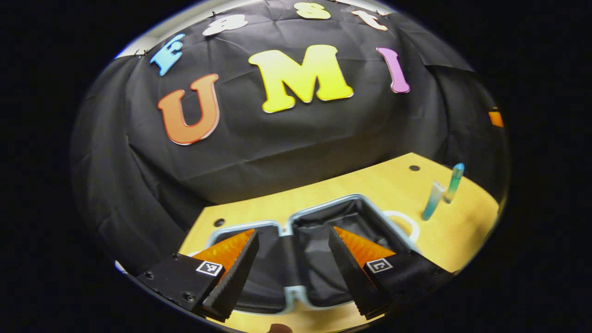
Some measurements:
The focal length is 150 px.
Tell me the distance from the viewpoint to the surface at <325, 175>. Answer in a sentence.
The surface at <325, 175> lies at roughly 58.5 centimetres from the camera.
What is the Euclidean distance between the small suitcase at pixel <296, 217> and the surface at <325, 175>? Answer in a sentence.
Between the small suitcase at pixel <296, 217> and the surface at <325, 175>, the distance is 29.0 centimetres.
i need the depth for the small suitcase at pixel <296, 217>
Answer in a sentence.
The camera sees the small suitcase at pixel <296, 217> at a depth of 34.5 centimetres.
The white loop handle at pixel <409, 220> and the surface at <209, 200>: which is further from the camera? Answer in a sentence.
When the white loop handle at pixel <409, 220> and the surface at <209, 200> are compared by camera distance, the farther is the surface at <209, 200>.
